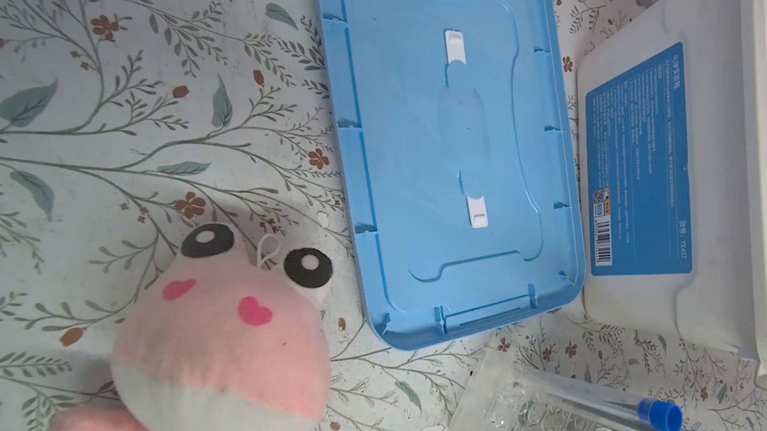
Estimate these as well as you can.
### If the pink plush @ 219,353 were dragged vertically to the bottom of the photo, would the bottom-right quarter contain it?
no

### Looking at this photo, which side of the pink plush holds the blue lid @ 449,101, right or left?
right

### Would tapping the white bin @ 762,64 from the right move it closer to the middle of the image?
yes

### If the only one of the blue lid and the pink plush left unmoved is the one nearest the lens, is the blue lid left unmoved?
no

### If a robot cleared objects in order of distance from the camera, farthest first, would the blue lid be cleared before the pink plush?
yes

